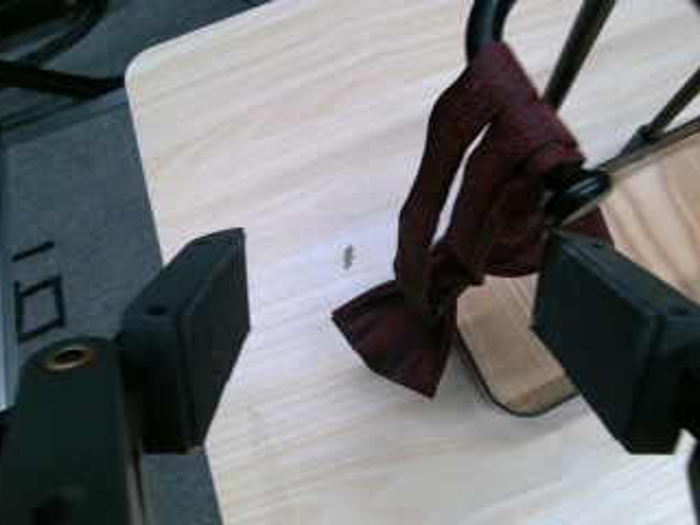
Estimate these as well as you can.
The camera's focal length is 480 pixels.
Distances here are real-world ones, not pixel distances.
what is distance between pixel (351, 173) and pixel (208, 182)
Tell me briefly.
About 3.8 in, straight-line.
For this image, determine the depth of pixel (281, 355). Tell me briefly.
Estimated at 10.8 in.
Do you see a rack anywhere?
yes
